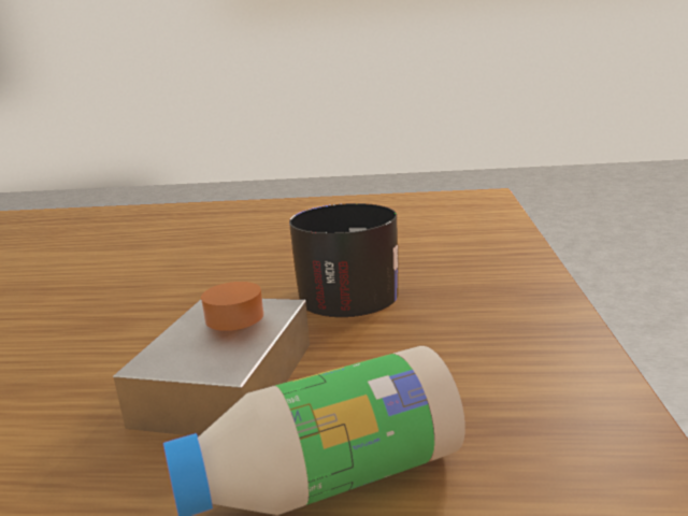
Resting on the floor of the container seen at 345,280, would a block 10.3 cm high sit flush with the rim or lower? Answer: No
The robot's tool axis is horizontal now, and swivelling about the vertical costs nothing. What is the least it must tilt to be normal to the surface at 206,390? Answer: 0 degrees
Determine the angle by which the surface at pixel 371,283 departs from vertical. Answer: 2 degrees
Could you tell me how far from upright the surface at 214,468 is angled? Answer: 32 degrees
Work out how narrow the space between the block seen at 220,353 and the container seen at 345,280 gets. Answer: 4.1 cm
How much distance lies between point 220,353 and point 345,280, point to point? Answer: 12.2 cm
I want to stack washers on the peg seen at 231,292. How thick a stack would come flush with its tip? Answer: 1.6 cm
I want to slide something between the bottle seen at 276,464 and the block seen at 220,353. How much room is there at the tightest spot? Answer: 1.9 cm
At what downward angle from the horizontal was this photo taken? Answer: 20 degrees
